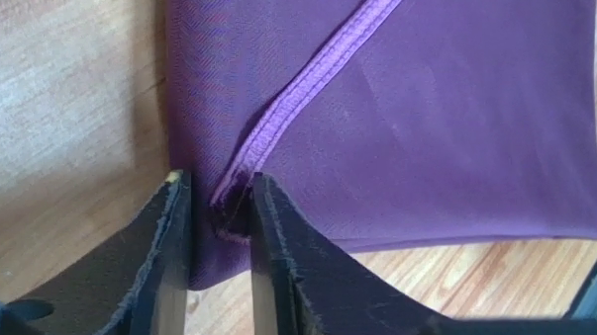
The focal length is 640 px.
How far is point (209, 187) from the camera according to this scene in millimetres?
158

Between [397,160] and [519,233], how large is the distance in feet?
0.248

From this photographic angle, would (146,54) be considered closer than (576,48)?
Yes

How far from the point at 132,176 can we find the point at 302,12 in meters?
0.069

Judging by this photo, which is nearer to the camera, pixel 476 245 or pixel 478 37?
pixel 478 37

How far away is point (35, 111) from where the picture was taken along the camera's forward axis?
13.4 cm

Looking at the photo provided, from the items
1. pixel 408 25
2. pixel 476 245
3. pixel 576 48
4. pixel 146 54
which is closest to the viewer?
pixel 146 54

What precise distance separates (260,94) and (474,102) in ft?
0.325

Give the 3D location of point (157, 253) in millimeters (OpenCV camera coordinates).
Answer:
(-21, 13, 96)

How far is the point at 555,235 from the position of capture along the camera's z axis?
0.898ft

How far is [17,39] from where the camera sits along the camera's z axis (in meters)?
0.130

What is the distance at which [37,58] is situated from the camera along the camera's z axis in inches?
5.25

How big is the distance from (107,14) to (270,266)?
0.080m

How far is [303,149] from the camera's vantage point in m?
0.180

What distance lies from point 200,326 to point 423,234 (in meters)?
0.081

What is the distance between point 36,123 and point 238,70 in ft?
0.174

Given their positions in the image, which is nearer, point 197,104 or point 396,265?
point 197,104

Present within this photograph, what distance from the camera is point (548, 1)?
0.909ft

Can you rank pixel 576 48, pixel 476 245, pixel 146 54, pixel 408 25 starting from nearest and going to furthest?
pixel 146 54 → pixel 408 25 → pixel 476 245 → pixel 576 48

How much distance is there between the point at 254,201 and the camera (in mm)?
127

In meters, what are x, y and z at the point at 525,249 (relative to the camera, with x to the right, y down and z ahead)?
(0.095, 0.034, 0.290)

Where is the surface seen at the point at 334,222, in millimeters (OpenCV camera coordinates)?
(9, 15, 187)

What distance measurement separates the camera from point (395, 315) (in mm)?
77
